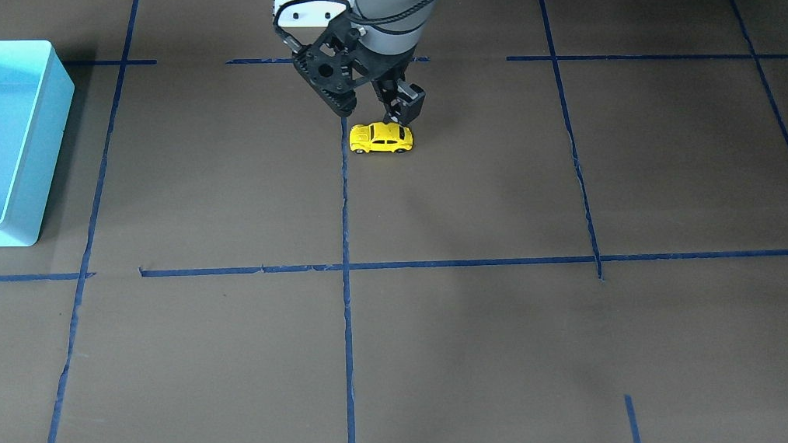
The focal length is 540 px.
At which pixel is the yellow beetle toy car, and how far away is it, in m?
(372, 137), 0.897 m
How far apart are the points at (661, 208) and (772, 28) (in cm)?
50.7
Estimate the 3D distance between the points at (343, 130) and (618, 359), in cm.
56.4
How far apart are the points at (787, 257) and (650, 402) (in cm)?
35.4
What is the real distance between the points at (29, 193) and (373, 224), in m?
0.52
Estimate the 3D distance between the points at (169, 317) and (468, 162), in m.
0.54
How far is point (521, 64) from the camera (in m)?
1.01
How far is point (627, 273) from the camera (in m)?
0.85
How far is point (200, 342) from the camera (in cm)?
78.0
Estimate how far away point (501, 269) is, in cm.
84.3
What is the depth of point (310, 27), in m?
1.02
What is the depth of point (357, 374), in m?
0.77
